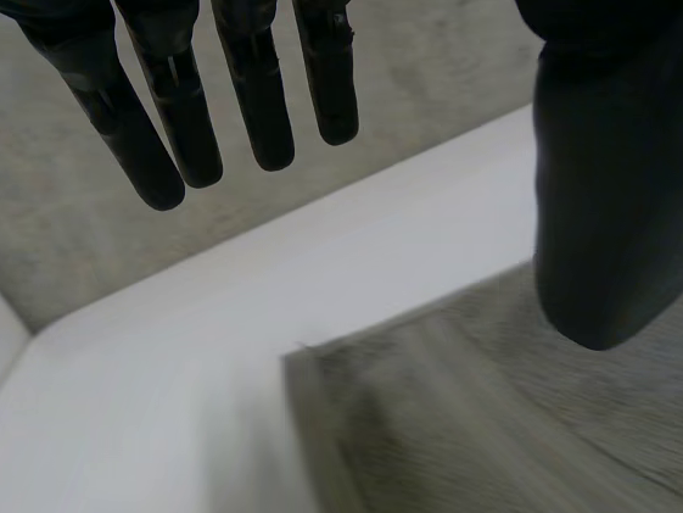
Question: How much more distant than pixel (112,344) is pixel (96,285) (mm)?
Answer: Just about 153 mm.

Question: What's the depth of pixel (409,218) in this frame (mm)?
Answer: Approximately 483 mm.

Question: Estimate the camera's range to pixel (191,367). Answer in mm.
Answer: Pixel (191,367) sits about 368 mm away.

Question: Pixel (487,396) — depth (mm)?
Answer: 232 mm from the camera.

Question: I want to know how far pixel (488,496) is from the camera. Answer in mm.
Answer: The depth is 185 mm.

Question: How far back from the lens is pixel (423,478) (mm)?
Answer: Roughly 204 mm.

